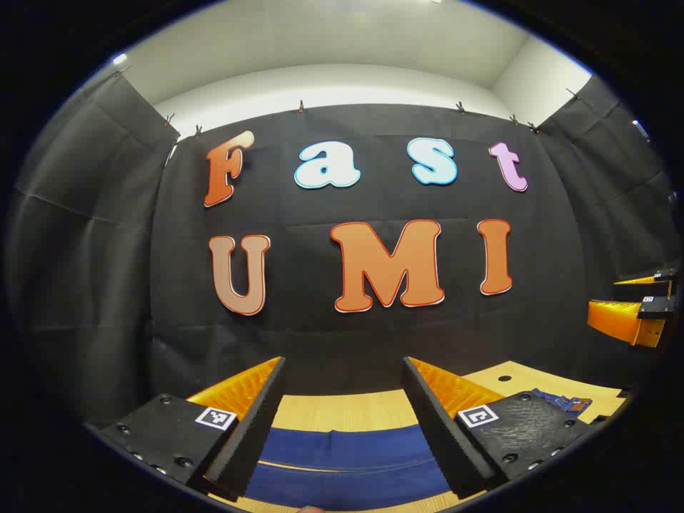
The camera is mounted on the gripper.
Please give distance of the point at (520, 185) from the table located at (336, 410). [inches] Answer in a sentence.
distance from the point at (520, 185) to the table located at (336, 410) is roughly 48.0 in
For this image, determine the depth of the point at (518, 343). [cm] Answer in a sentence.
The depth of the point at (518, 343) is 67.7 cm.
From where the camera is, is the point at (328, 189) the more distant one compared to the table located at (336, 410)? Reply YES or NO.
YES
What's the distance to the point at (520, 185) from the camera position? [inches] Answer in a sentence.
The camera is separated from the point at (520, 185) by 28.4 in.
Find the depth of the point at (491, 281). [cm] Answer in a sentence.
In this image, the depth of the point at (491, 281) is roughly 69.3 cm.
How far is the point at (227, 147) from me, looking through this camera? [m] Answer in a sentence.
Measured from the camera, the point at (227, 147) is 0.794 m away.
